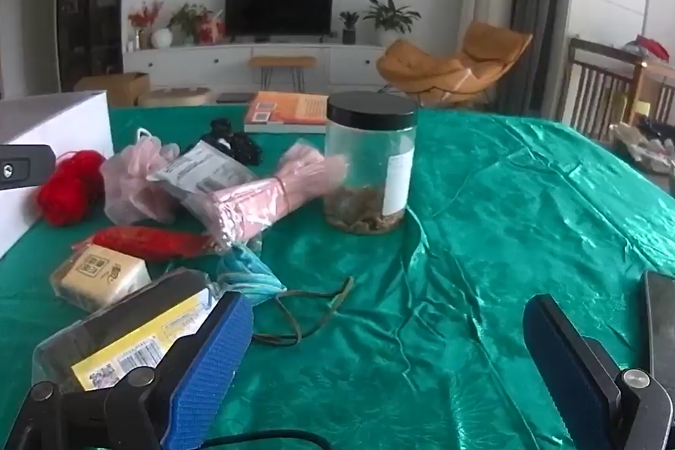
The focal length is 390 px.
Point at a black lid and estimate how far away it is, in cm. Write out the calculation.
Location: (356, 108)
Edge pixels: (326, 107), (415, 114)
Size in pixels = √((415 − 326)² + (114 − 107)²) = 89 px
Physical size ≈ 7.7 cm
Distance = focal length × physical size / size in pixels = 390 × 7.7 / 89 = 33.7 cm
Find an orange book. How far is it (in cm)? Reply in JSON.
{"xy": [272, 111], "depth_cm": 62.0}
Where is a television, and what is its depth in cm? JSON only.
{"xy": [262, 6], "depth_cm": 274.8}
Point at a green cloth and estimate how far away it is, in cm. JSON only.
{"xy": [426, 391], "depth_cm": 21.1}
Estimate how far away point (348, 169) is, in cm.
34.1
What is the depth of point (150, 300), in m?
0.180
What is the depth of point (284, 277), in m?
0.297
